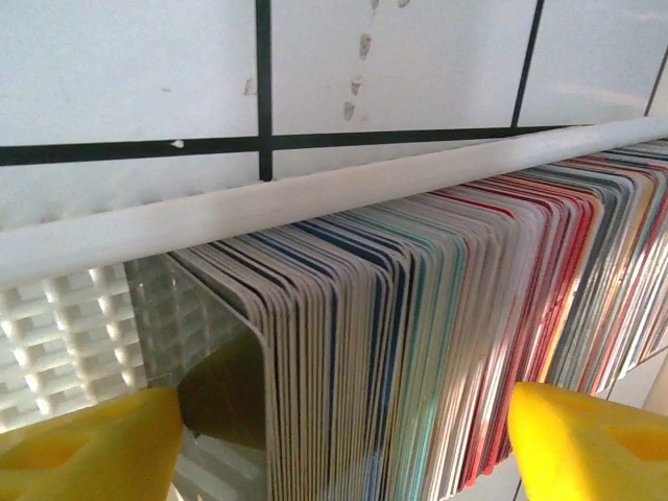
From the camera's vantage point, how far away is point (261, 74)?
0.330ft

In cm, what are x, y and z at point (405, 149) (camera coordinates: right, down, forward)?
(2.3, -3.4, 13.2)

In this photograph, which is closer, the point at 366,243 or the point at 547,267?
the point at 366,243

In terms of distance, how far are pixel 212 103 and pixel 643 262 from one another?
0.13m

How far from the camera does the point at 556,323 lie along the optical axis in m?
0.11

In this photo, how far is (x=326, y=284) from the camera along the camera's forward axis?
63mm

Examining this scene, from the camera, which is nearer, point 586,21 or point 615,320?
point 615,320

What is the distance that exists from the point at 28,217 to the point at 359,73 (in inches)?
3.46

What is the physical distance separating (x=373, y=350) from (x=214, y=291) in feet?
0.10

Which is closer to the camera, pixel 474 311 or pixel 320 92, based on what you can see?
pixel 474 311

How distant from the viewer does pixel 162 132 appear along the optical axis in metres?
0.09

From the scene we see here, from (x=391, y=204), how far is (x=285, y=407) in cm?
4.6

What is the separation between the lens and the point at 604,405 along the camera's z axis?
7.3 centimetres

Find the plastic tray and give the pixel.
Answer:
(314, 199)

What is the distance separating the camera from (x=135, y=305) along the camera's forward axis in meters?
0.10

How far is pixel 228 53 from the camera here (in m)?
0.10

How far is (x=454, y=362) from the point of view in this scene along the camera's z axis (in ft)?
0.29

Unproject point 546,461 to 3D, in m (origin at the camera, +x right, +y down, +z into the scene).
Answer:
(0.038, 0.037, 0.072)
